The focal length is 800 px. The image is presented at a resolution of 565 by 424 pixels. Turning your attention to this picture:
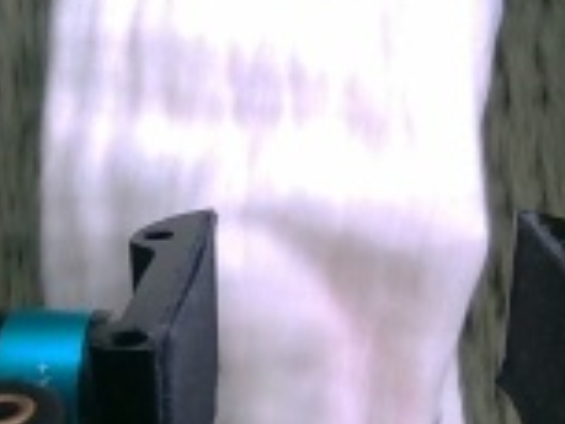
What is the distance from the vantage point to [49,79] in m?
0.140

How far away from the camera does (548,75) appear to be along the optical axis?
18.8 cm

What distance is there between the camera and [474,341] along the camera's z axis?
0.170m

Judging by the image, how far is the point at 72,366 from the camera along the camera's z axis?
76mm

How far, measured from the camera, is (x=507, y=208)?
0.178 m

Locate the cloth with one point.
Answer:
[282,75]

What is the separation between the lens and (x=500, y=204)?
0.178m

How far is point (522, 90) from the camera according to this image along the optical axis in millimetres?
185

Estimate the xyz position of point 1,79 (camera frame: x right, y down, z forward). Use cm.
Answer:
(-5.4, -2.6, 15.6)

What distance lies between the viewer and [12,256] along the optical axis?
15.0 centimetres
